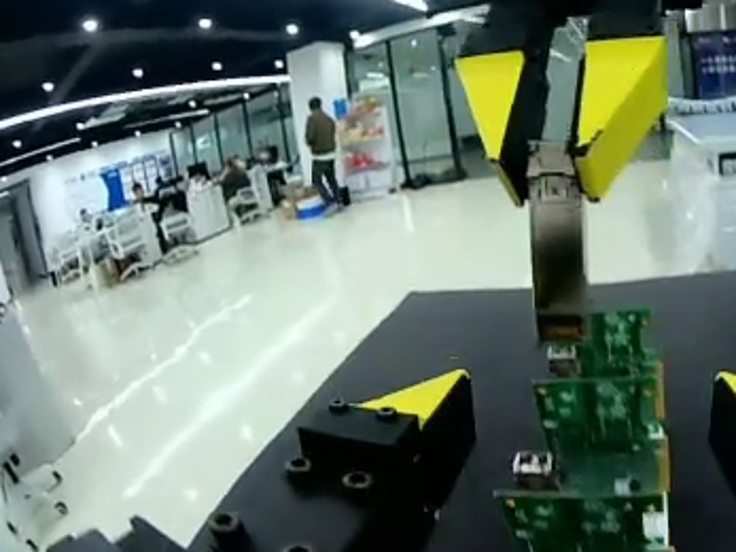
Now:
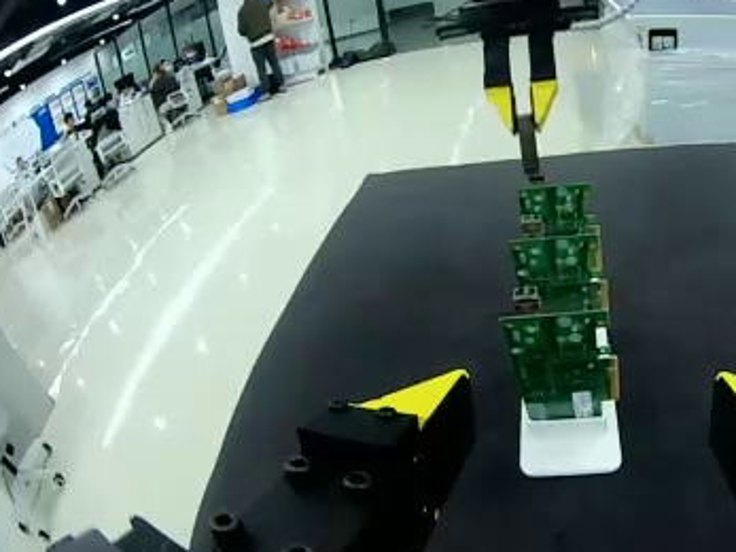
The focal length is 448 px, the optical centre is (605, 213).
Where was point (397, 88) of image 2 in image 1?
[468, 213]
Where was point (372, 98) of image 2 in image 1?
[443, 221]
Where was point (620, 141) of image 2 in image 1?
[692, 269]
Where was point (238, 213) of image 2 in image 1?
[296, 316]
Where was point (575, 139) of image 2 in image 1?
[645, 267]
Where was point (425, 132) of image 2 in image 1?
[493, 259]
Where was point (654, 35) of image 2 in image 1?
[724, 158]
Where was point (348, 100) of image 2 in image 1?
[419, 221]
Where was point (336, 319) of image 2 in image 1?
hidden
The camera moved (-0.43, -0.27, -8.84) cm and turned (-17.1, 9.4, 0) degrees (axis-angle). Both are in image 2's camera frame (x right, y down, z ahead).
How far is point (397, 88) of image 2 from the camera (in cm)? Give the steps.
Match in image 1: (468, 213)
Lens distortion: too large to triangulate
Estimated depth ≈ 396.2 cm
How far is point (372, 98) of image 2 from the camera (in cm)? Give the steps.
Match in image 1: (443, 221)
Lens distortion: too large to triangulate
Estimated depth ≈ 379.1 cm
